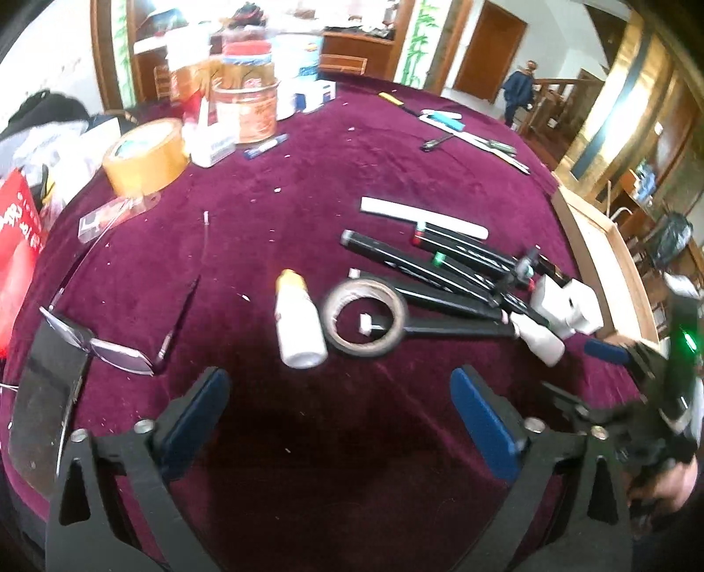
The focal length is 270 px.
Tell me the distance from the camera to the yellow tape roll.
201mm.
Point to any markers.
(440, 273)
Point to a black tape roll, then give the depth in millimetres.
(365, 317), 188mm
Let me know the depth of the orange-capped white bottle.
164mm.
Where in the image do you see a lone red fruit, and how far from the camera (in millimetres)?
I can't tell, because I don't see any lone red fruit.
